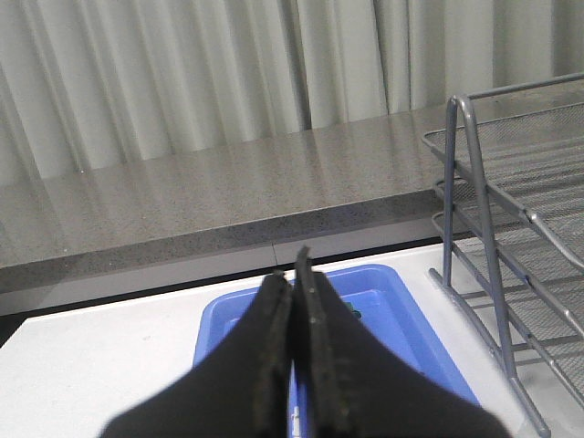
Work out how far the point at x=428, y=389 is from the camera's viewpoint. Answer in centimetres. Digits only. 6.9
Work out how far the point at x=123, y=105 is from the camera's viewpoint. Answer in centimetres. Digits only. 128.3
Work out how far the point at x=465, y=299 is from the camera's viewpoint. Answer in centimetres. Digits only. 55.3
Work out how far the point at x=213, y=269 is from the camera's viewpoint. Answer in centimetres. Digits only. 72.8
Work out how far the point at x=336, y=399 is from the camera's viewpoint. Answer in centimetres. Digits only. 6.5
Work out how far the point at x=122, y=123 is from the camera's viewpoint. Answer in centimetres. Digits only. 131.3
